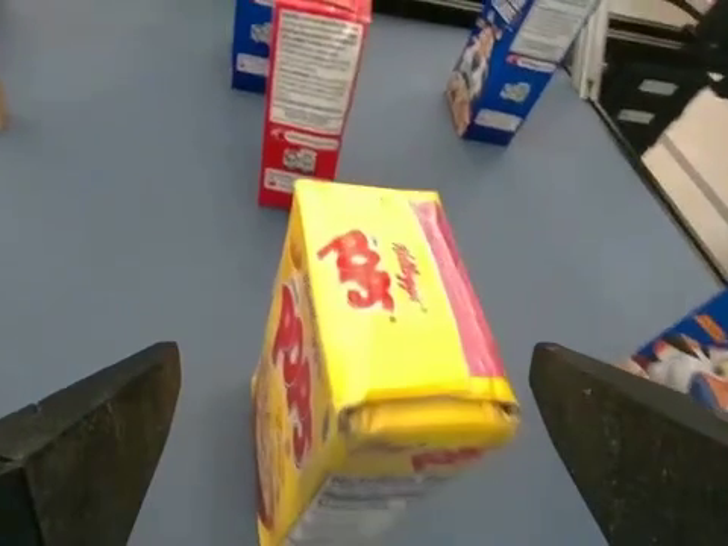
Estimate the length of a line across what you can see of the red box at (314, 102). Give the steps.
Physical span ≈ 4.0 cm
Endpoints: (267, 99), (350, 105)
Span in the image = √((350 - 267)² + (105 - 99)²) = 83 px
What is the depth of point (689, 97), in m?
0.593
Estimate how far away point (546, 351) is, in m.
0.102
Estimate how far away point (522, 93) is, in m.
0.349
